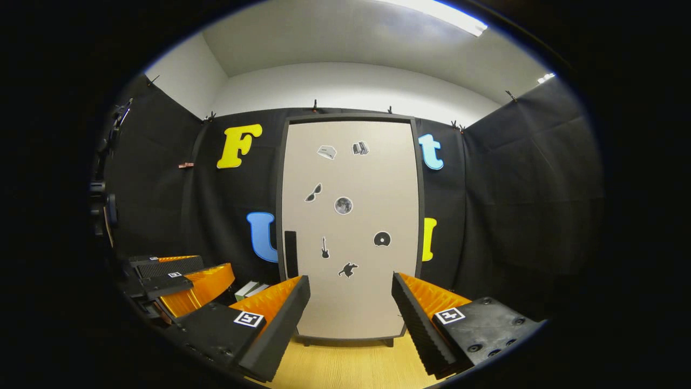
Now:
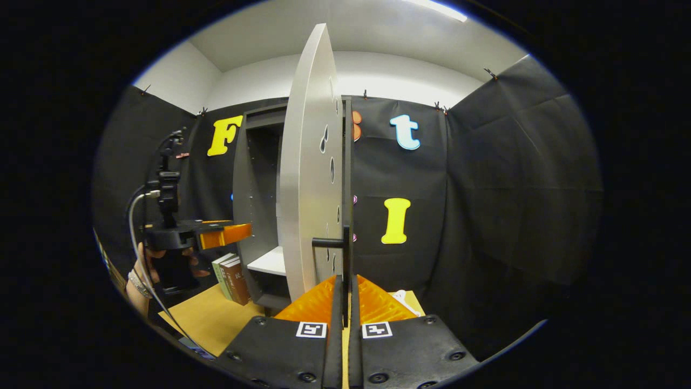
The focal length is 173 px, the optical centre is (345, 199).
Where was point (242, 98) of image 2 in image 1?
[255, 105]
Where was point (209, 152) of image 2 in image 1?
[219, 164]
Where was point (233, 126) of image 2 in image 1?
[248, 136]
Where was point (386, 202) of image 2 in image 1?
hidden
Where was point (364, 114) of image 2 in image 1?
hidden
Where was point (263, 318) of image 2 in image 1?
on the gripper
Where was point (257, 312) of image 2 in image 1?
hidden
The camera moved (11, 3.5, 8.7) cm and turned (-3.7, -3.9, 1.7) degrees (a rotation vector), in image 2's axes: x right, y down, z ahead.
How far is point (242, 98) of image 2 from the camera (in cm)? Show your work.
Same point in image 1: (255, 105)
Lens distortion: too large to triangulate
Depth by eye ≈ 86.0 cm
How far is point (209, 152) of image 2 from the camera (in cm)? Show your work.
Same point in image 1: (219, 164)
Lens distortion: too large to triangulate
Depth by eye ≈ 75.8 cm
